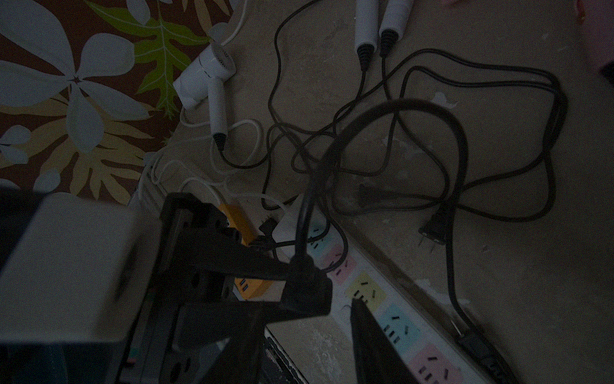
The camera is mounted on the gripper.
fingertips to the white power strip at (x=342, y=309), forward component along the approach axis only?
The white power strip at (x=342, y=309): 4.1 inches.
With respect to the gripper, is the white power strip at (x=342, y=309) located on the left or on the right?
right
